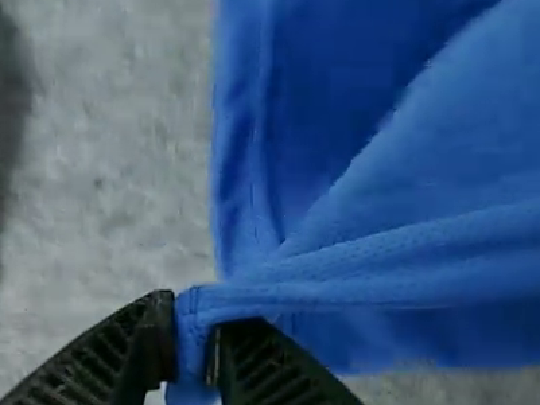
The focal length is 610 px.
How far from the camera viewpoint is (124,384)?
100mm

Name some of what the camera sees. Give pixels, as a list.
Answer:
- blue shirt (436,163)

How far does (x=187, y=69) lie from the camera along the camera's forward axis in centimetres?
18.0

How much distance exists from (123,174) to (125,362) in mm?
91

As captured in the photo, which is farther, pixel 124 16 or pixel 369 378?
pixel 369 378

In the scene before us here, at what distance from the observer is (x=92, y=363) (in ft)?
0.335

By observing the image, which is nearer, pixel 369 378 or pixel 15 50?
pixel 15 50

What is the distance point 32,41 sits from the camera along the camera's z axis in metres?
0.176

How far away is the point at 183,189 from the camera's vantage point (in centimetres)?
18.6

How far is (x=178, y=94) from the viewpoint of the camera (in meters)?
0.181

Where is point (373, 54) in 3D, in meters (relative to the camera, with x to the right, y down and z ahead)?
(0.029, -0.041, 0.175)

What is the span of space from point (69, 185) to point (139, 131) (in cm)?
2.8

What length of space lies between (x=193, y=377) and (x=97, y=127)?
0.295 feet

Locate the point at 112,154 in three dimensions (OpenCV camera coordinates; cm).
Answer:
(-4.8, -1.5, 18.3)

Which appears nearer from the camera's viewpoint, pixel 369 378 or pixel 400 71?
pixel 400 71

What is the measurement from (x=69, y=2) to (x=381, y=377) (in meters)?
0.151

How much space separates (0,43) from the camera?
176 millimetres

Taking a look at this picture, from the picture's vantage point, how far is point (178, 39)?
179 millimetres
